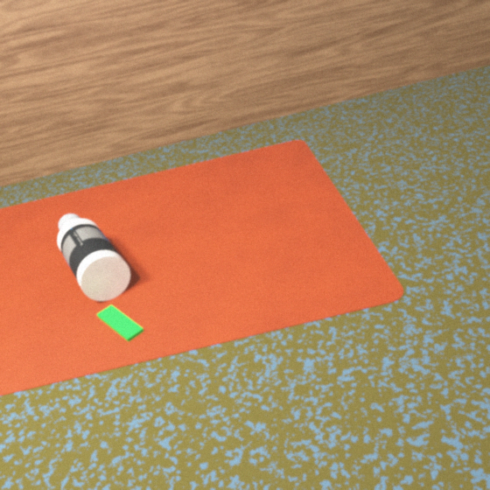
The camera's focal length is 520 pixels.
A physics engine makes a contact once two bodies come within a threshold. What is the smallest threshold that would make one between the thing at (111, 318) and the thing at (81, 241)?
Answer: About 0.016 m.
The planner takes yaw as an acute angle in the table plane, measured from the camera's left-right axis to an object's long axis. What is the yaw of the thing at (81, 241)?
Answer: About 60°.
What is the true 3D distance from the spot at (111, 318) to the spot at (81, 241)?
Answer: About 0.102 m.
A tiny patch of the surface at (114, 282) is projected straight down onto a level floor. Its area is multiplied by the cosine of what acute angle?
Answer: About 90°.
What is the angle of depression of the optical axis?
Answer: About 32°.
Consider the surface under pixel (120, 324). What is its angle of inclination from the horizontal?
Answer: About 0°.
